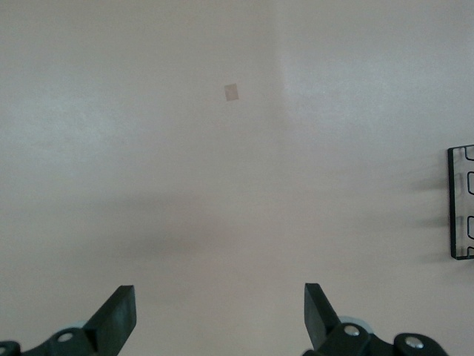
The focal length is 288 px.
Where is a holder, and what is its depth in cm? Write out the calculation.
Position in the image: (461, 202)
Edges: (460, 146), (460, 259)
Size in pixels = 259 - 146 = 113 px
True size: about 22.8 cm
Depth = focal length * true size / size in pixels = 288 * 22.8 / 113 = 58.1 cm
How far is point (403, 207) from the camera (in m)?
0.57
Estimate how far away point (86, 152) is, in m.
0.57
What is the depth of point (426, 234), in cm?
57.4
